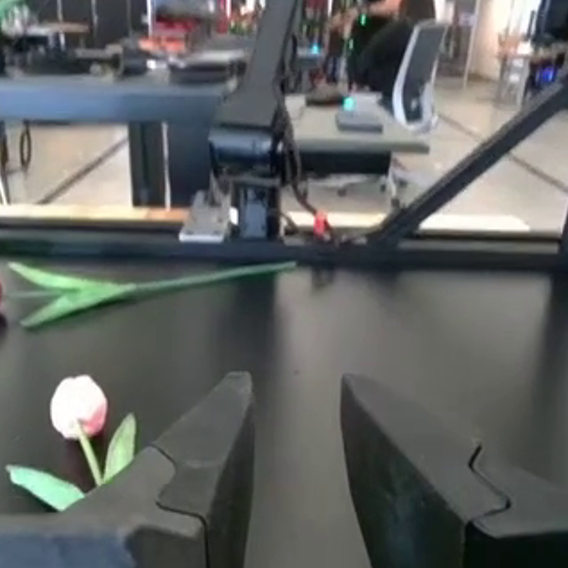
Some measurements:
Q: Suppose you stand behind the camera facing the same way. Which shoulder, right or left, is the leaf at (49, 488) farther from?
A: right
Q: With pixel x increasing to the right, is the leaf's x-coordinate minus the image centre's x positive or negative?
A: negative
